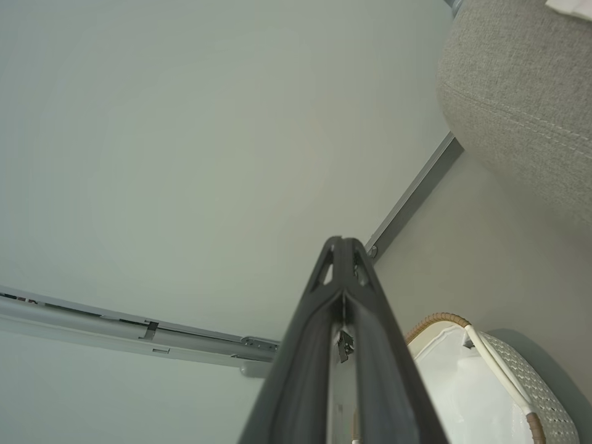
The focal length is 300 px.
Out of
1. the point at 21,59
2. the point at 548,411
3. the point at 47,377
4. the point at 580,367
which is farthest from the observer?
the point at 47,377

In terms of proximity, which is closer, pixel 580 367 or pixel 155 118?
pixel 580 367

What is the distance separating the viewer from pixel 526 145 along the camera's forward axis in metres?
0.197

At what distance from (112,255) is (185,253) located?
0.498ft

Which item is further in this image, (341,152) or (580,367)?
(341,152)

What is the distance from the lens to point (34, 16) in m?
0.463

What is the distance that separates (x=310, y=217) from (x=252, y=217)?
0.430ft

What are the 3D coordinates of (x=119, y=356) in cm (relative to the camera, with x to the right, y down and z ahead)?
(-38.2, 29.5, 69.8)

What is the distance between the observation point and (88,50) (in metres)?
0.497

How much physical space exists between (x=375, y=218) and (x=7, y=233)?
2.551 ft

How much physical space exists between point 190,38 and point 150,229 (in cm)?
39.0

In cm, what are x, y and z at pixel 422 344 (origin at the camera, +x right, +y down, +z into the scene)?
(19.4, 18.9, 44.2)

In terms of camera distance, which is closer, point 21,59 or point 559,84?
point 559,84

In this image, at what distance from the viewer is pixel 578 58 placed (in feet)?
0.491

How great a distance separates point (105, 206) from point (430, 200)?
2.345 ft

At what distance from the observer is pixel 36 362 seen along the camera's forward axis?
63.2cm

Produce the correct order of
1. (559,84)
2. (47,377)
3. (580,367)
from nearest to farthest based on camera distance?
1. (559,84)
2. (580,367)
3. (47,377)

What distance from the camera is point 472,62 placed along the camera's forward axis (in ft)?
0.809

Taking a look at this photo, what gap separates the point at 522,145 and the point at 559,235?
0.332 m

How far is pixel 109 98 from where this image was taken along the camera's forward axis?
53.9 centimetres

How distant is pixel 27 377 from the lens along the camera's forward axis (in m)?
0.603

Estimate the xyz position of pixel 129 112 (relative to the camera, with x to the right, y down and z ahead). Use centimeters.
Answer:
(-28.7, -19.1, 55.5)

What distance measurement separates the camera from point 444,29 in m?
0.513
